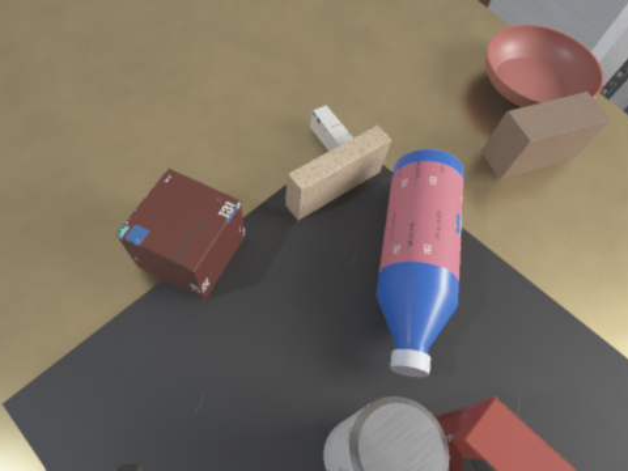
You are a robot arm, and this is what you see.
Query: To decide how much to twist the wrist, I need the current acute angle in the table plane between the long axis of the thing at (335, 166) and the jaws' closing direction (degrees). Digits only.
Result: 35
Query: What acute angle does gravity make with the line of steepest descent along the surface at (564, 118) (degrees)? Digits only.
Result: 90
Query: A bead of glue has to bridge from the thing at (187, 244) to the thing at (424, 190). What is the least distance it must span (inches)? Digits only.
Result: 5.1
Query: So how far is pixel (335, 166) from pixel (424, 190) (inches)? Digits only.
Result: 3.3
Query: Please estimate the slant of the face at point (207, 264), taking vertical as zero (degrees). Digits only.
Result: 1
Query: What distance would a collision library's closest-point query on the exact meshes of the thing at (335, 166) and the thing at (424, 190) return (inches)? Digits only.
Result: 0.6
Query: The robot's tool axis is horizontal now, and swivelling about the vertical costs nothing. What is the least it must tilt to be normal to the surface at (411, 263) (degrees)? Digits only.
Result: 65
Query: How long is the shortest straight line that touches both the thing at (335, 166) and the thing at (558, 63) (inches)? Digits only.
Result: 7.1
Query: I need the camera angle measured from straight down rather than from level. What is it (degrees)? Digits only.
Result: 29
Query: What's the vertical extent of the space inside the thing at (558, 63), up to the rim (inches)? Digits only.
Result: 1.2
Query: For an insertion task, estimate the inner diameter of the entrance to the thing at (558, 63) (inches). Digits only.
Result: 5.3
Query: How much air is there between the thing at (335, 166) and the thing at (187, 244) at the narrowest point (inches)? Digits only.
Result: 2.1
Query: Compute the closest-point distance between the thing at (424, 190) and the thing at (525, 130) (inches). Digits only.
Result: 2.7
